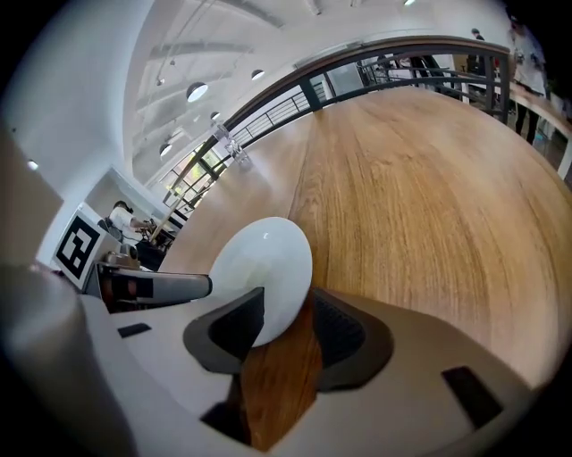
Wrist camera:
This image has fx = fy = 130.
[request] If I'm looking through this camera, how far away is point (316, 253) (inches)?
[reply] 5in
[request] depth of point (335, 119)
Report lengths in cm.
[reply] 33cm
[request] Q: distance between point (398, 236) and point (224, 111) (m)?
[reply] 6.41m
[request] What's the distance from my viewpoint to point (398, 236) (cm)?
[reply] 9cm
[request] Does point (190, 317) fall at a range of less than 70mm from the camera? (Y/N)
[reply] N
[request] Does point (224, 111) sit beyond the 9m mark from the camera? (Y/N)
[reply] N
